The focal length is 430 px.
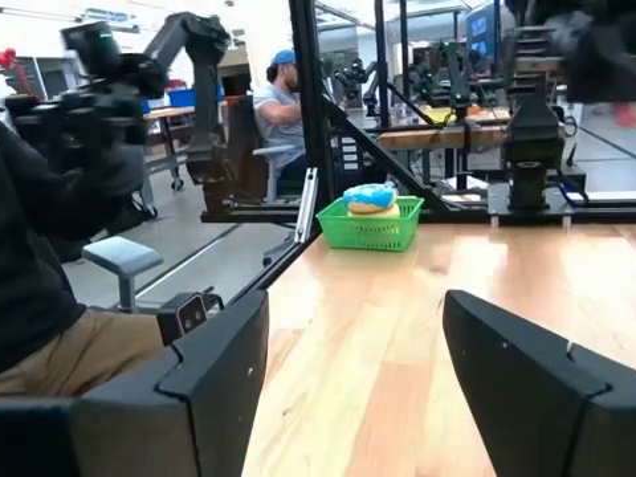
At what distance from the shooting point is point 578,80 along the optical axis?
34.9 cm

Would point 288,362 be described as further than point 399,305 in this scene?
No

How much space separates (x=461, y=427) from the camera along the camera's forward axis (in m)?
0.32

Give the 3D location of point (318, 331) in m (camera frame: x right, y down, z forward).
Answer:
(0.001, 0.099, 0.460)

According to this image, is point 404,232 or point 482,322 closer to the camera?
point 482,322

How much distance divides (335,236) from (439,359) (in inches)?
12.27

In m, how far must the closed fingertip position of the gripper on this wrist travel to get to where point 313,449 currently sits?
0.24

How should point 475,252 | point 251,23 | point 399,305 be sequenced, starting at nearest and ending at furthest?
point 399,305, point 475,252, point 251,23

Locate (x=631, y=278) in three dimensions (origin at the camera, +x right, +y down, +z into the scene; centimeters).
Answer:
(35.8, 4.6, 48.5)

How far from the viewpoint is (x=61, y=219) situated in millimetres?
753

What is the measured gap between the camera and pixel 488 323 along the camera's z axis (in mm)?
83

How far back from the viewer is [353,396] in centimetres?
36.1

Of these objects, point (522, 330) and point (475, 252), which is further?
point (475, 252)

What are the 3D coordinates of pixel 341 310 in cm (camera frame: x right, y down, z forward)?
(2.7, 8.3, 49.8)

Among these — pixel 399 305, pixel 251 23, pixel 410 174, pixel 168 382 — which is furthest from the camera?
pixel 251 23

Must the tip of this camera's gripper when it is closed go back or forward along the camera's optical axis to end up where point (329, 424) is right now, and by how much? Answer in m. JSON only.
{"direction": "forward", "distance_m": 0.224}

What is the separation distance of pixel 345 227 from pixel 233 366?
58.2 cm

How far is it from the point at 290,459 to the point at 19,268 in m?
0.65

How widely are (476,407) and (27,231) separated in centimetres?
86.0

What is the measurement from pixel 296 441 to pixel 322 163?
1.744ft

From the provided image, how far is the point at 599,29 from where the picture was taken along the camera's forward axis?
33.5cm

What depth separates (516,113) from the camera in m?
0.66

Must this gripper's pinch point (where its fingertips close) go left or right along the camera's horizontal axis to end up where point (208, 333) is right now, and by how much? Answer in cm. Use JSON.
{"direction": "left", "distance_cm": 3.2}

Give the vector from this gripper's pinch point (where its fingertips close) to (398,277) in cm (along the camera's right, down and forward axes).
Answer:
(9.3, 3.3, 45.3)

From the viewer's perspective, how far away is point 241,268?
2702 millimetres

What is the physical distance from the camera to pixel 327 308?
508 mm

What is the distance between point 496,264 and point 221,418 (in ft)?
1.80
